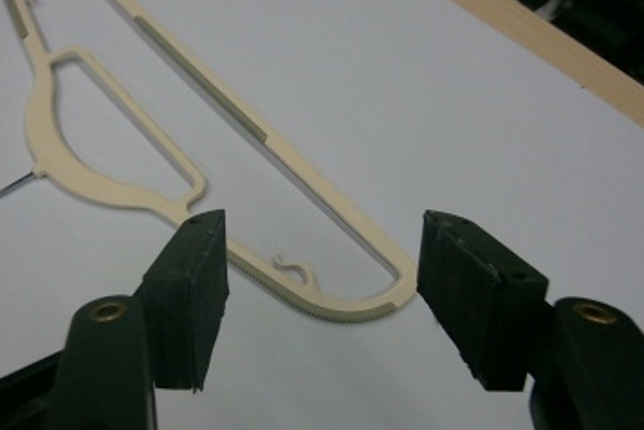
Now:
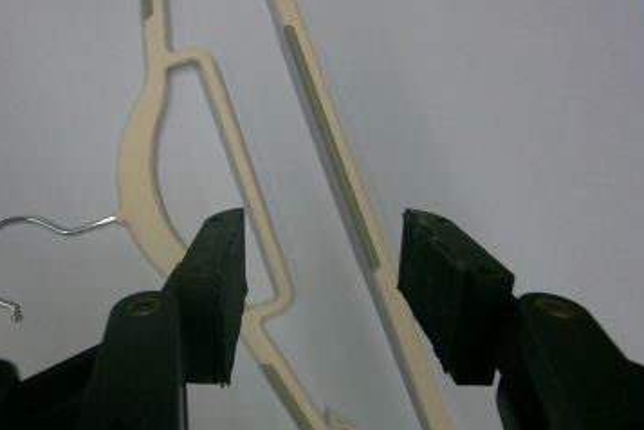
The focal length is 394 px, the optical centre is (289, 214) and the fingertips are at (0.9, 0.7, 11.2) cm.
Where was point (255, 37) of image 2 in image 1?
[114, 30]
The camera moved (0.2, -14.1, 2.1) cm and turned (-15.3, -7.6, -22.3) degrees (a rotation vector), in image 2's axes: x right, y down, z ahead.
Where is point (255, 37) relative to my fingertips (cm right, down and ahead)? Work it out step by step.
Same point in image 1: (114, 30)
Lens distortion: small
With the camera's turn undone = (114, 30) rotated by (15.3, 7.6, 22.3) degrees = (260, -163)
Disparity in y = -163 - 37 = -200 px
Pixels from centre = -163 - 214 = -377 px
Depth = (focal length * move down - pixels from centre * move ahead) / disparity = (394 * (-14.1) - (-377) * 2.1) / (-200) = (-5555.4 - (-791.7)) / (-200) = -4763.7 / (-200) = 23.8 cm
Right of the camera = (x - centre x) * depth / focal length = (255 - 289) * 23.8 / 394 = -2.1 cm
Down from the camera = (y - centre y) * depth / focal length = (37 - 214) * 23.8 / 394 = -10.7 cm
From the fingertips = (right, down, depth) - fingertips = (-2.1, -10.7, 23.8) - (0.9, 0.7, 11.2) = (-3.0, -11.4, 12.6) cm
If I closed now, would that point be between the fingertips? no
